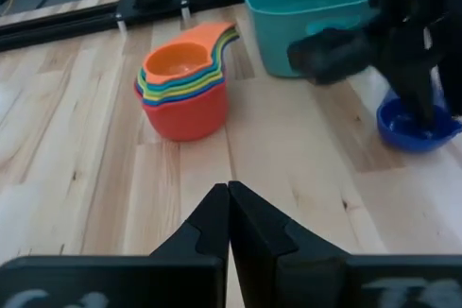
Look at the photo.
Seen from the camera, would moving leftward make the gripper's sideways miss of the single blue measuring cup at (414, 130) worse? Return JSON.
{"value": "yes"}
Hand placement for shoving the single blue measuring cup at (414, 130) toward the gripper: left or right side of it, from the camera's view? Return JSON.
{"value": "right"}
